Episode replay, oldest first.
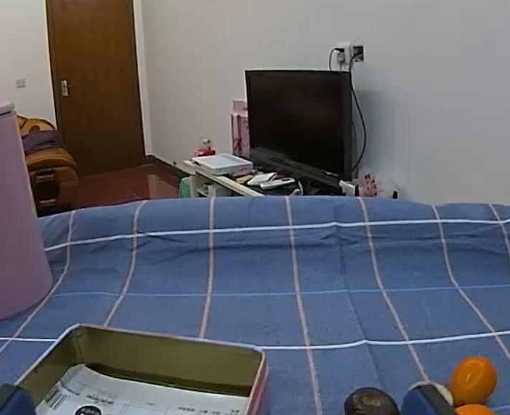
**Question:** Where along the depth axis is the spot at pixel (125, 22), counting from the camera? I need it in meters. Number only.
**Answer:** 4.05

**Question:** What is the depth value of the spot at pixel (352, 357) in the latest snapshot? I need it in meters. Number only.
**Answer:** 0.33

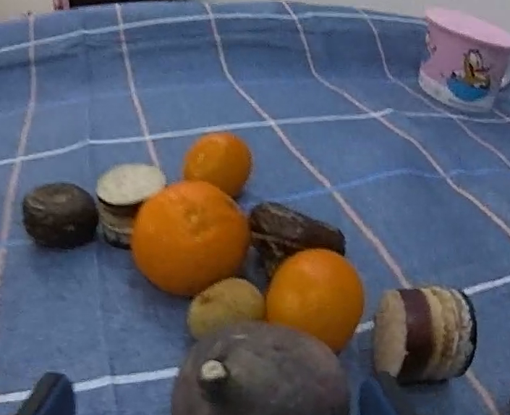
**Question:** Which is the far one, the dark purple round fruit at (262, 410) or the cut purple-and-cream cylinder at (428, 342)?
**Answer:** cut purple-and-cream cylinder

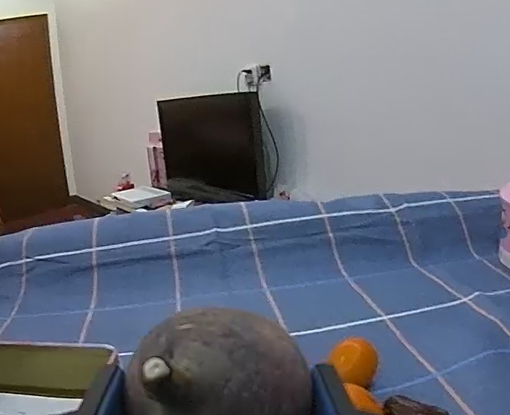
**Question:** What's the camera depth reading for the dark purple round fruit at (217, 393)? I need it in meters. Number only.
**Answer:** 0.09

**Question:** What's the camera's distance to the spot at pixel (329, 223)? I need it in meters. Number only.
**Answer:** 0.50

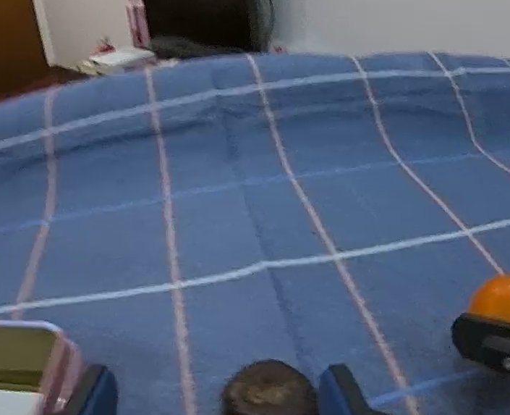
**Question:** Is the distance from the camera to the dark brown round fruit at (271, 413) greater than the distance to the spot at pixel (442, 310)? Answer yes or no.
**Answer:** no

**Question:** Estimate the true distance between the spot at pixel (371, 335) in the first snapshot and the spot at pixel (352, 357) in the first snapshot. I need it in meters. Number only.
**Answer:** 0.04

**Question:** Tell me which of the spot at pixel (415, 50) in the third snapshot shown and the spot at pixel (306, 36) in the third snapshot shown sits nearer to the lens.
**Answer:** spot at pixel (415, 50) in the third snapshot shown

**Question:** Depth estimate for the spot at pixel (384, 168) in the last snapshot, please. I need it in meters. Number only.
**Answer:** 0.32

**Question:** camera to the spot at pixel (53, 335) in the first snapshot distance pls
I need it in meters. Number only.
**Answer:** 0.36

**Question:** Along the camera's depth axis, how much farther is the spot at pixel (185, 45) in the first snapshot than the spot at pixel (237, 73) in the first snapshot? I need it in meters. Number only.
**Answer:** 0.62

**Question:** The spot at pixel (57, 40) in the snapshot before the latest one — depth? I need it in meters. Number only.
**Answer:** 3.95

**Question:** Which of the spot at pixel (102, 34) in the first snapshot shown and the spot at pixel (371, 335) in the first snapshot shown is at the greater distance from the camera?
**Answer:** spot at pixel (102, 34) in the first snapshot shown

